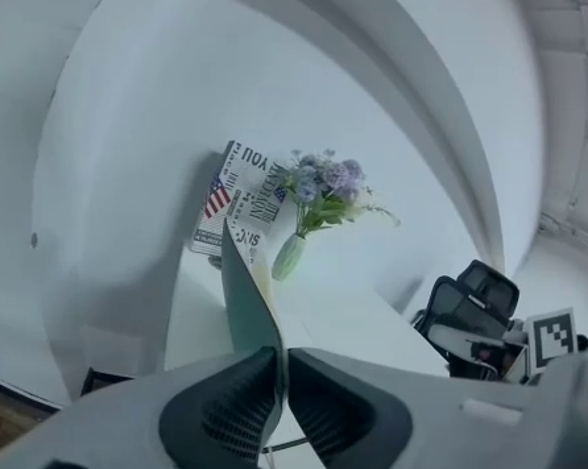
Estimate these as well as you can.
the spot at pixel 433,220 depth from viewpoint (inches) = 33.9
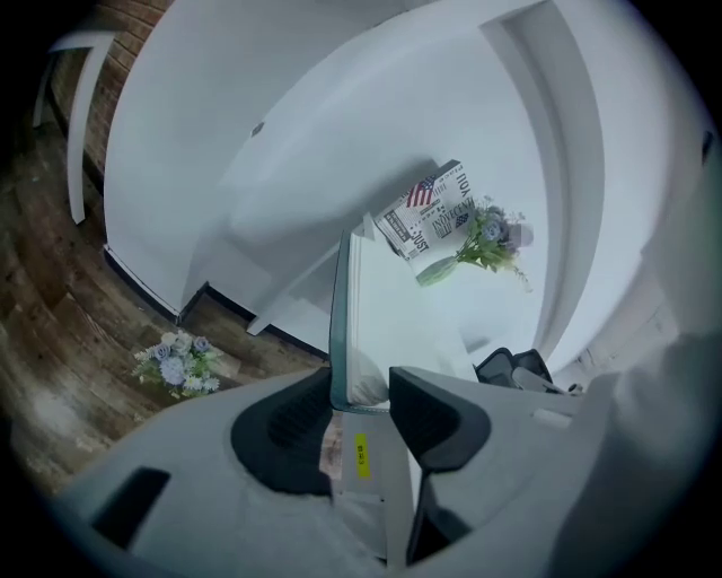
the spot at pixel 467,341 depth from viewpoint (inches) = 37.5
